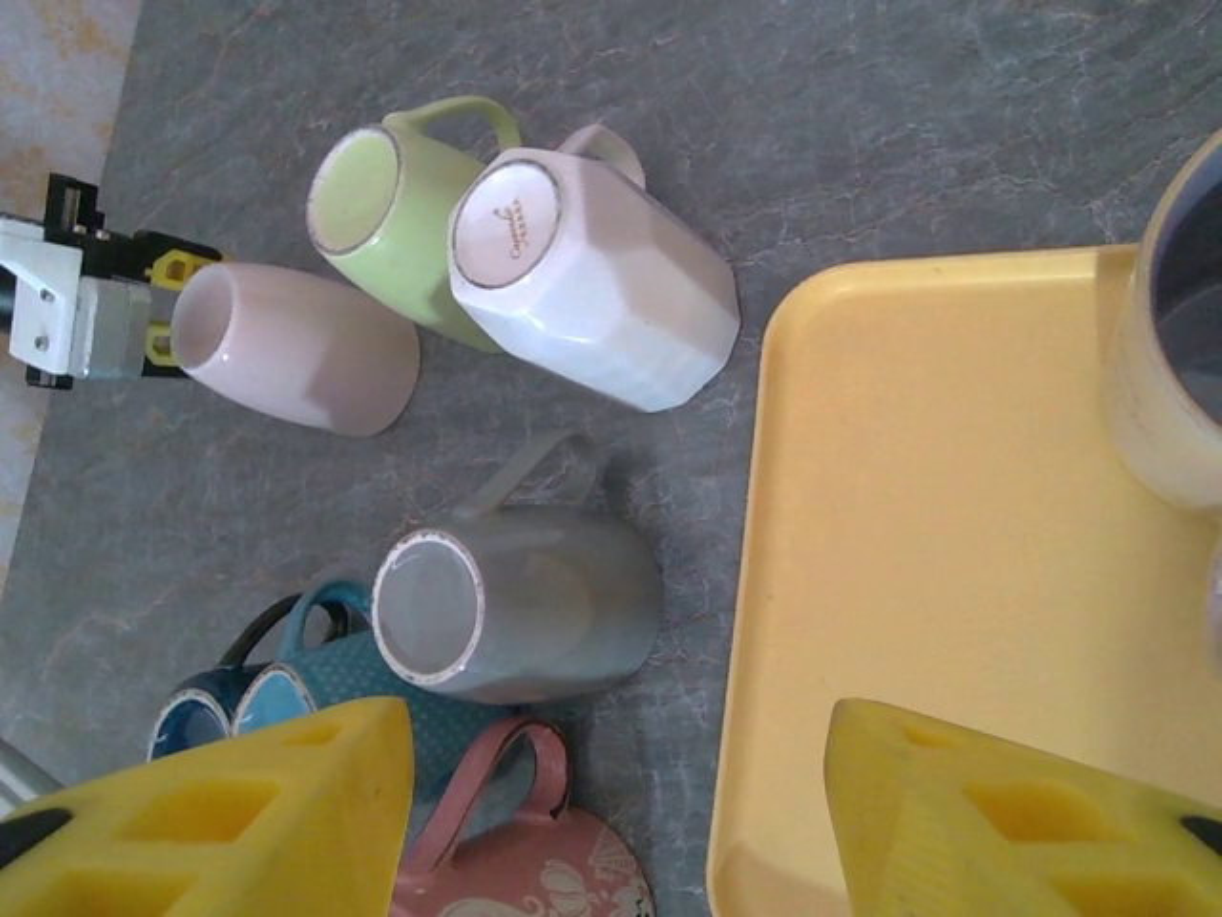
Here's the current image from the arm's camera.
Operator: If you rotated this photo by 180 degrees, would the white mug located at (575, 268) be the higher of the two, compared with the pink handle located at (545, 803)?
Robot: No
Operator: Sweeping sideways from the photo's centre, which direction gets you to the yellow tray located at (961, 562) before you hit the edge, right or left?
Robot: Right
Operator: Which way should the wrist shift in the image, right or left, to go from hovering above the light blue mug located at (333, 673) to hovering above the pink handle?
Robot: Right
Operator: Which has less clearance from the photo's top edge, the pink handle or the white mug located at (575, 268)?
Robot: The white mug
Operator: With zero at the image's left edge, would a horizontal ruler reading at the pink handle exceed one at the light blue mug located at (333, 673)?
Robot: Yes
